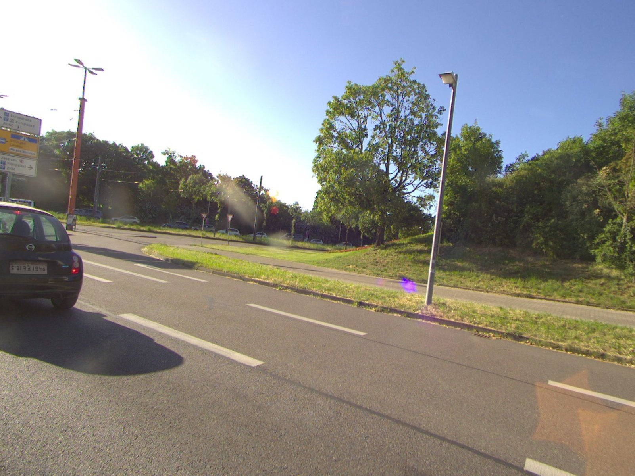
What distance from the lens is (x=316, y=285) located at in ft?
40.4

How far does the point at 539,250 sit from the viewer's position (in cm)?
1862

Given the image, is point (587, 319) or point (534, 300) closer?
point (587, 319)

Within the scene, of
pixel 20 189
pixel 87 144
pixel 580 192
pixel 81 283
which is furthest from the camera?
pixel 87 144

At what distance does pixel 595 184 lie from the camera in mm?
18076

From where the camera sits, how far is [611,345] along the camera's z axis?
314 inches

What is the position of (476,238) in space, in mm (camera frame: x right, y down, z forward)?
(8726, 28, 21244)

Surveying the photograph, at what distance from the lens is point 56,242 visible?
5.91 metres

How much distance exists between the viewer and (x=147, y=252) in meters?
19.5

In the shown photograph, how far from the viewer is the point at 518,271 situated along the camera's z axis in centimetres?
1730

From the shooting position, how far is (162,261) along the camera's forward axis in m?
16.6

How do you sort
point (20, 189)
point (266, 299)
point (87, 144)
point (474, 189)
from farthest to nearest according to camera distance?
point (87, 144)
point (20, 189)
point (474, 189)
point (266, 299)

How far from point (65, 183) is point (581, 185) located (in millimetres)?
79150

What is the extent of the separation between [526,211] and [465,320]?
12.9m

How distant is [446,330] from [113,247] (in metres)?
18.6

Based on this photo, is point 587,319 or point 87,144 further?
point 87,144

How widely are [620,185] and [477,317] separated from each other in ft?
42.5

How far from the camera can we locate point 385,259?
22.6 m

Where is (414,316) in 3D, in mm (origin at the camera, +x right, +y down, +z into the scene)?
(2478, 1923, 9871)

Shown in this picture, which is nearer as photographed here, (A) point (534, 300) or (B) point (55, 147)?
(A) point (534, 300)

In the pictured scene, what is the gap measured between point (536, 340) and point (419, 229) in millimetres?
38638

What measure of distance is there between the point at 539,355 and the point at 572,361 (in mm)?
553

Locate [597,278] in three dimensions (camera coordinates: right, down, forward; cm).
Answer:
(1131, 159, 1558)
